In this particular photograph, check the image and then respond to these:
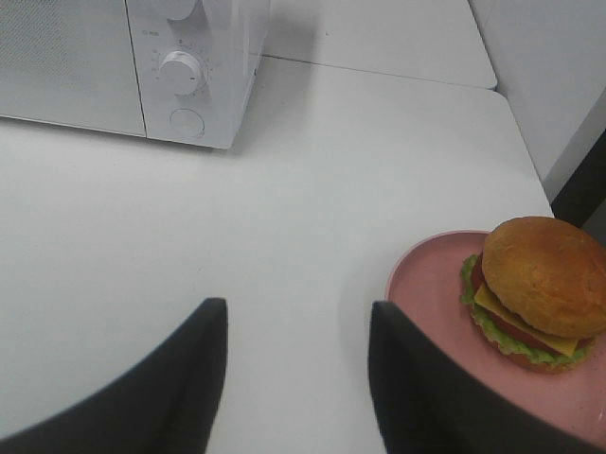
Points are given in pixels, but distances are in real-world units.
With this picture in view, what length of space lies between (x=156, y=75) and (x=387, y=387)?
0.407 m

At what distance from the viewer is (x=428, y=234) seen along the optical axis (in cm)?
47.1

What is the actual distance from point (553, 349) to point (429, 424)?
29.5cm

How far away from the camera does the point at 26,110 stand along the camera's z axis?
0.490 meters

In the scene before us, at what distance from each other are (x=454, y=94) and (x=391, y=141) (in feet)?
0.475

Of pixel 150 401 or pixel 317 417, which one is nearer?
pixel 150 401

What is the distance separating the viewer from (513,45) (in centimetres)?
68.1

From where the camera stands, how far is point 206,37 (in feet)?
1.386

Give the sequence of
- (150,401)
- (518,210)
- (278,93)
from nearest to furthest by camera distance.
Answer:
(150,401)
(518,210)
(278,93)

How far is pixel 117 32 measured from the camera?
0.423 m

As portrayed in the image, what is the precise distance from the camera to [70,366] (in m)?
0.363

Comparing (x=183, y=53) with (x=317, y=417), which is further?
(x=183, y=53)

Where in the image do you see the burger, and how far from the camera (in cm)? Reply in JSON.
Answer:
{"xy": [544, 270], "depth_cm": 32.8}

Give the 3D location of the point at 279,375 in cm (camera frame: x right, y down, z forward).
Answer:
(-1.8, 12.7, 36.6)

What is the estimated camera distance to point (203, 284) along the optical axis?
16.47 inches

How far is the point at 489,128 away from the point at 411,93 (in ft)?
0.369

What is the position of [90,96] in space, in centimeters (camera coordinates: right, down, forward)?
(-21.2, -11.2, 47.4)

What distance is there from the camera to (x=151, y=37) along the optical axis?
42.4cm

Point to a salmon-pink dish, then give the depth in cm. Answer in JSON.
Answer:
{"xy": [426, 284], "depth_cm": 40.9}
